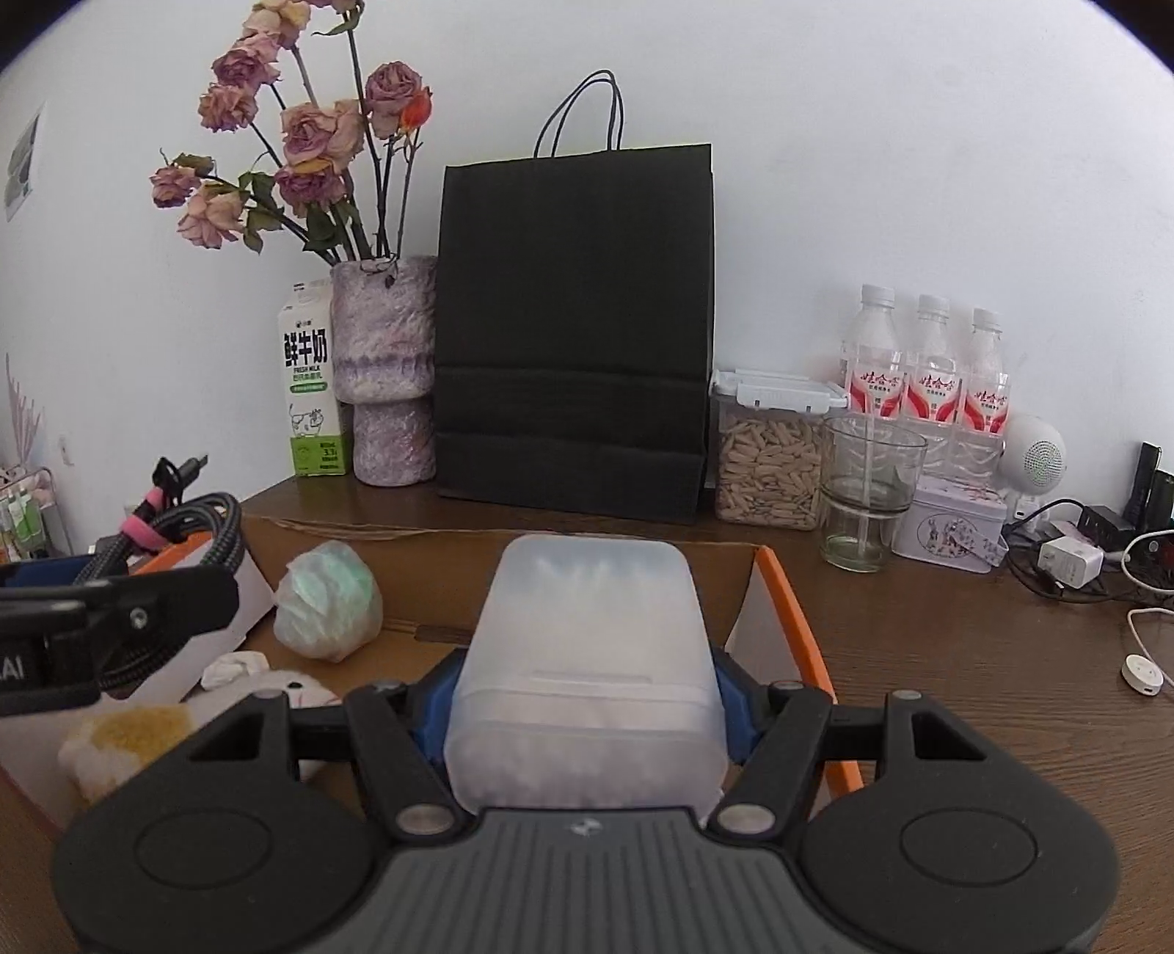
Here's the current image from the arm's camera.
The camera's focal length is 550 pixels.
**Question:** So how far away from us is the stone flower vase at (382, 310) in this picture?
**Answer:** Around 47.2 cm.

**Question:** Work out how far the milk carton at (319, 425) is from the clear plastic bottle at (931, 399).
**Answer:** Somewhere around 65.0 cm.

